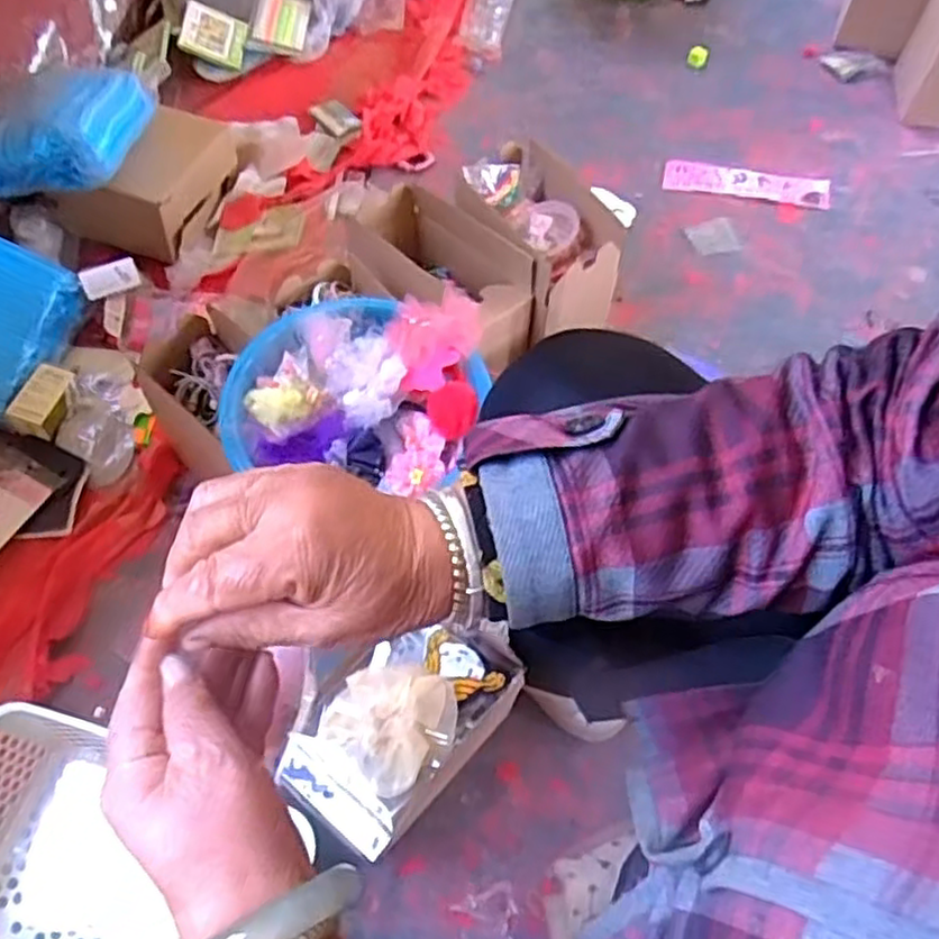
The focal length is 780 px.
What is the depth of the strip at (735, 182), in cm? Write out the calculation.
Endpoints: (663, 174), (830, 195)
Real span ≈ 24.8 cm
Span in pixels = √((830 - 663)² + (195 - 174)²) = 168 px
Depth = focal length · real span / span in pixels = 780 · 24.8 / 168 = 115.1 cm
